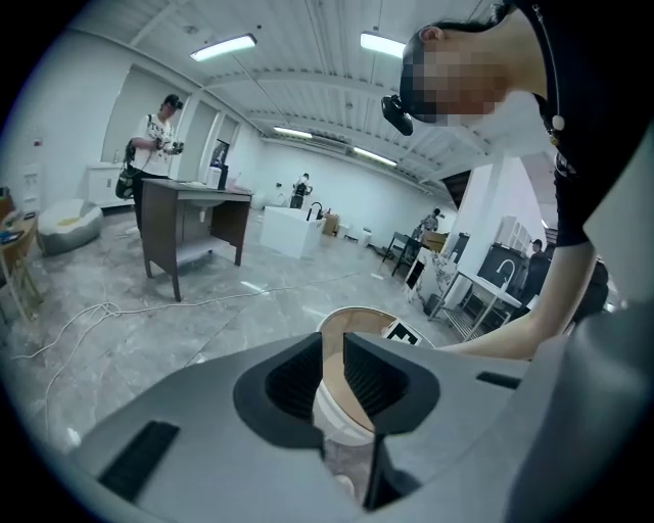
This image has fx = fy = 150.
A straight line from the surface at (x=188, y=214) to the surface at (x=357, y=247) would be 12.8 ft long.
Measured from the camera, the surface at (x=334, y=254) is 9.7 ft away.
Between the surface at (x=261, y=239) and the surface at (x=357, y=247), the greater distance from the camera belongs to the surface at (x=357, y=247).
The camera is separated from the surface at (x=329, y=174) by 15.1 ft.
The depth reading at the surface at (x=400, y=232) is 15.8 ft.
